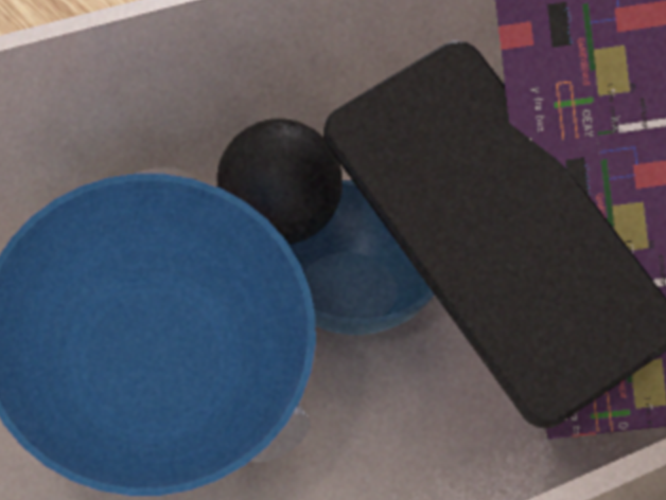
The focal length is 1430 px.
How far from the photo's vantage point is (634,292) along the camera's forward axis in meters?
0.56

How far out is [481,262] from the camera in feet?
1.85

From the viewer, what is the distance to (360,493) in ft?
2.01

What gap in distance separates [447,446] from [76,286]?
177 millimetres

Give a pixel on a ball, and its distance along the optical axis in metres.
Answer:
[282, 177], 0.622 metres

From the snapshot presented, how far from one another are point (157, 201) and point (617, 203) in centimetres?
18.3

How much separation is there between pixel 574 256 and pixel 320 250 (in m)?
0.17

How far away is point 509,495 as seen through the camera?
0.62 metres

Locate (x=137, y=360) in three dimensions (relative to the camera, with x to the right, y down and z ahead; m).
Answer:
(-0.079, 0.045, 0.581)

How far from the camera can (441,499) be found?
0.61 metres

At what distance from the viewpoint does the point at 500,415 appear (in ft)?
2.12

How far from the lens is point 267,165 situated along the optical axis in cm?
62.3

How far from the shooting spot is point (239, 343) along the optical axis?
0.58m

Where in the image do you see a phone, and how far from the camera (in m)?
(502,235), 0.567 m

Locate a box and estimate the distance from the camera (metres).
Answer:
(623, 133), 0.574 metres

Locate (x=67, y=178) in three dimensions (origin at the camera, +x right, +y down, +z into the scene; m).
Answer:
(-0.124, -0.033, 0.678)

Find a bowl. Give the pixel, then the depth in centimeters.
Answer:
(146, 334), 58.5 centimeters
